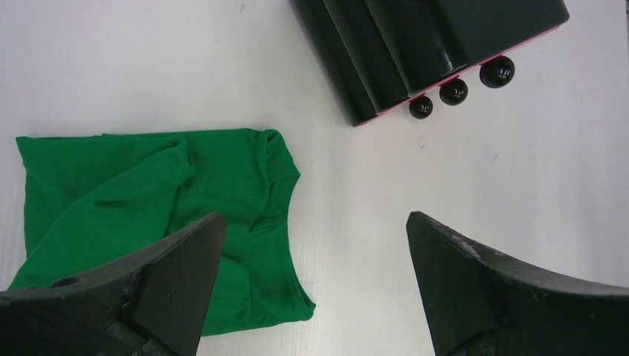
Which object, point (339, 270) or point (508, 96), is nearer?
point (339, 270)

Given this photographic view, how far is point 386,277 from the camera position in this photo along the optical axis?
413mm

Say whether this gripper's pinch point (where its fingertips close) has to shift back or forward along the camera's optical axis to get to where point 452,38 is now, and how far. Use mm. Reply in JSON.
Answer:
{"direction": "forward", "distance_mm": 105}

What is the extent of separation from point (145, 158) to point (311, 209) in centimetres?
18.7

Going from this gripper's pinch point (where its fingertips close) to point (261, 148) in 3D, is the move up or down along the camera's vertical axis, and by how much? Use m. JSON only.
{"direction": "up", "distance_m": 0.052}

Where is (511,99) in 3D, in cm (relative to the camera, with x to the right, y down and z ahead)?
(31.5, -13.1, 52.1)

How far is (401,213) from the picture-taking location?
429 mm

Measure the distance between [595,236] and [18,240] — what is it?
80.7 centimetres

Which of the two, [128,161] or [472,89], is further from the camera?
[472,89]

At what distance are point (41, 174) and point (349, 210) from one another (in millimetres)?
315

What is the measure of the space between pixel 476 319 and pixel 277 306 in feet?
0.922

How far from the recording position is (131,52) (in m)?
0.336

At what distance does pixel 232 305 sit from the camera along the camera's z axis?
1.099 ft

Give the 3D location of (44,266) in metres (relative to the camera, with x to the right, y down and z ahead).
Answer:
(-0.216, 0.069, 0.249)

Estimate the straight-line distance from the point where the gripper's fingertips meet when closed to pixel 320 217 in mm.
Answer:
243

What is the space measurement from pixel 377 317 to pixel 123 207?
0.312 metres

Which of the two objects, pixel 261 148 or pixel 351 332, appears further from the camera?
pixel 351 332

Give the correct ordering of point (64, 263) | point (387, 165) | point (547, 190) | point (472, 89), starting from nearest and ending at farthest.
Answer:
point (64, 263)
point (387, 165)
point (472, 89)
point (547, 190)

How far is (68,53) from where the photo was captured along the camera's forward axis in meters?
0.316

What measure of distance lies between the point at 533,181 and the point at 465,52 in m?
0.369

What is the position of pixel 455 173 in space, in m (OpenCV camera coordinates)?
(0.199, -0.007, 0.466)

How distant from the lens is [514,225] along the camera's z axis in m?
0.496

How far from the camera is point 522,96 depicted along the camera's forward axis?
531 millimetres

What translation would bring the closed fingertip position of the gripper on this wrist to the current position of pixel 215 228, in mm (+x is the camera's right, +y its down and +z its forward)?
(-42, 2, -14)

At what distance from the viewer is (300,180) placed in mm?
386

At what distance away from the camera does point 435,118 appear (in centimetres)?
46.4

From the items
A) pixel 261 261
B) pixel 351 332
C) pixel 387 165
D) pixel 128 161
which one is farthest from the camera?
pixel 387 165
